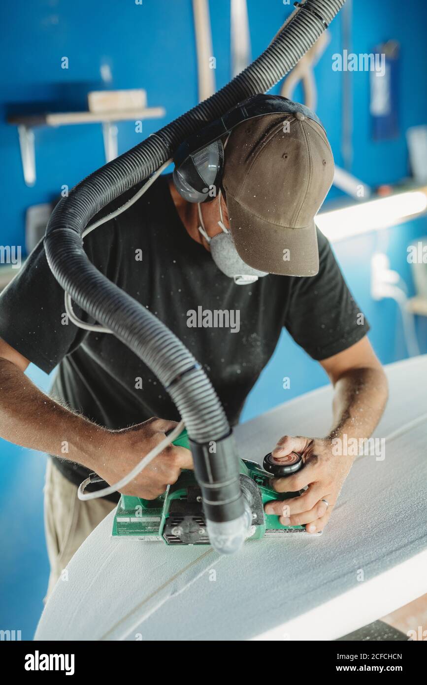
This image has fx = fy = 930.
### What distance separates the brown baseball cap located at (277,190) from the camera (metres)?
It's about 1.395 metres away.

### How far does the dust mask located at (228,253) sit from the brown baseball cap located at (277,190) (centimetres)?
Roughly 16.6 centimetres in a straight line.

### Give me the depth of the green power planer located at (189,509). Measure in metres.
1.354 metres, roughly.

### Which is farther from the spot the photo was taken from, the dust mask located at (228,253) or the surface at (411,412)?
The surface at (411,412) is more distant.

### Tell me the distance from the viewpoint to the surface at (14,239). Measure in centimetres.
Somewhere near 221.2 centimetres.

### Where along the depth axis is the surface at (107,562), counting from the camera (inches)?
Somewhere near 54.8 inches.

